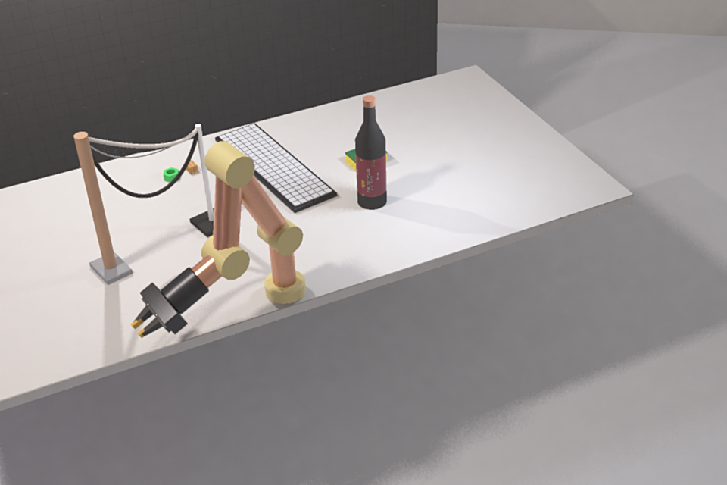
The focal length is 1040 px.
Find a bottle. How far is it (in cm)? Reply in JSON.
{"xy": [370, 160], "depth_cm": 256.3}
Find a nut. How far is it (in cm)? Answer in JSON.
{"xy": [170, 173], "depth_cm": 280.3}
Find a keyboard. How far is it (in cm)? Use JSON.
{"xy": [279, 169], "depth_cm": 278.5}
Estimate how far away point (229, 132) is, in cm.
294.9
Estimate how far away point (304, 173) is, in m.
2.769
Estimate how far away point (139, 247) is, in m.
2.559
